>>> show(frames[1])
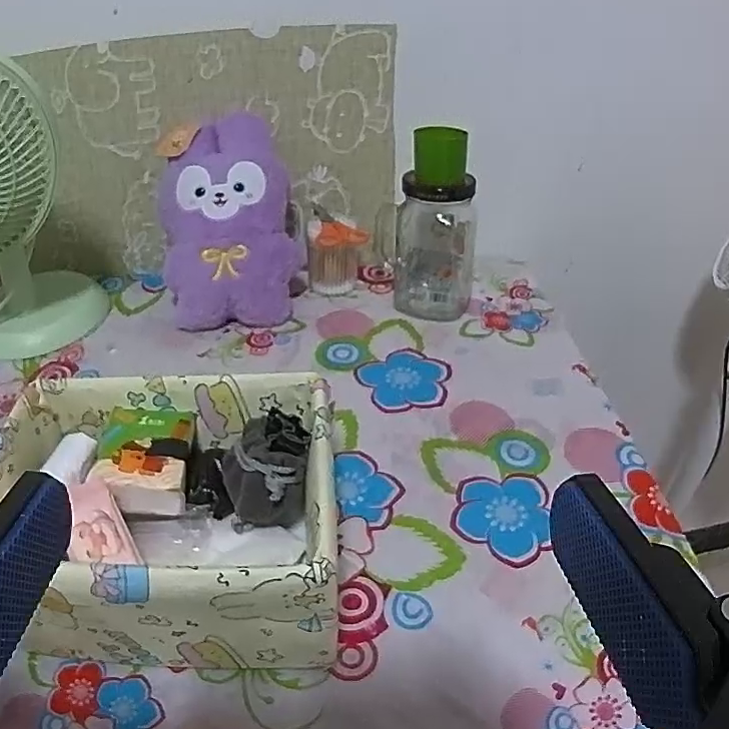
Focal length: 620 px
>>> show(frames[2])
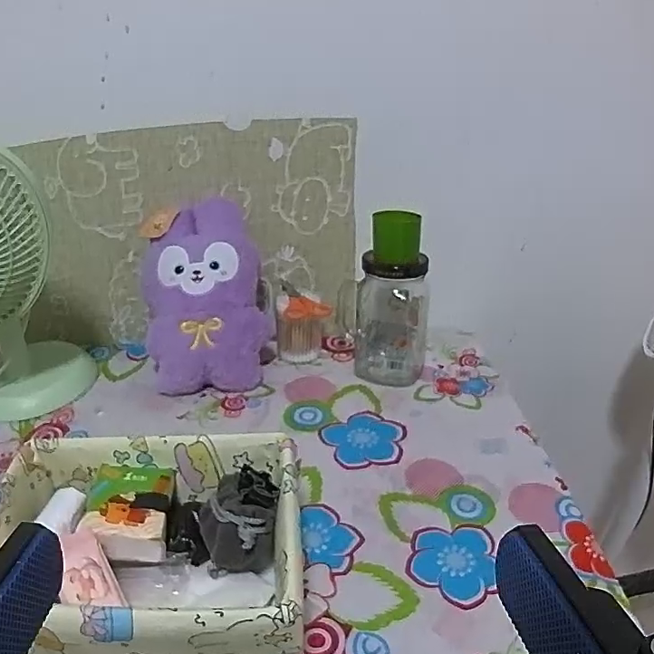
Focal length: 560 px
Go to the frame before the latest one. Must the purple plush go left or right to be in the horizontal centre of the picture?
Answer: Right.
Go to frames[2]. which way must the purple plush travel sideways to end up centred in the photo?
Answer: Right.
